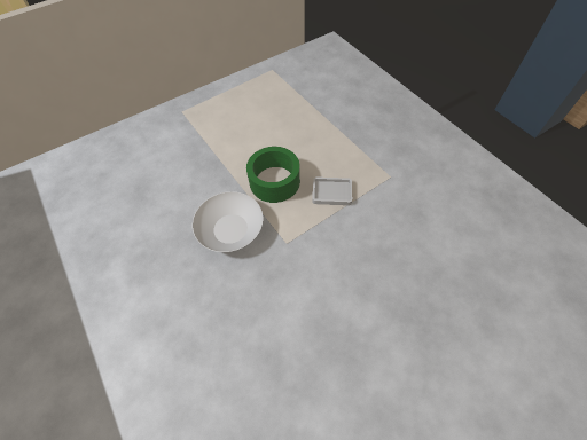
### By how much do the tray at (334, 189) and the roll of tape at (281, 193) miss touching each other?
2.6 cm

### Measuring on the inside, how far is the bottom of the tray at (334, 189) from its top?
0.8 cm

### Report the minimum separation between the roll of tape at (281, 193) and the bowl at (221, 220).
2.0 cm

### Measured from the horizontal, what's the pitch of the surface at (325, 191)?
0°

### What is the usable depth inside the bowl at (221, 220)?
2.9 cm

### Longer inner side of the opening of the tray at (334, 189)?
6.7 cm

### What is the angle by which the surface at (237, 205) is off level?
39°

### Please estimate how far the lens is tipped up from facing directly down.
32°

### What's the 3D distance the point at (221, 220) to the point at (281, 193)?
12.2 cm

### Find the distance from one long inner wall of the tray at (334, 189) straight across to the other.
4.8 cm

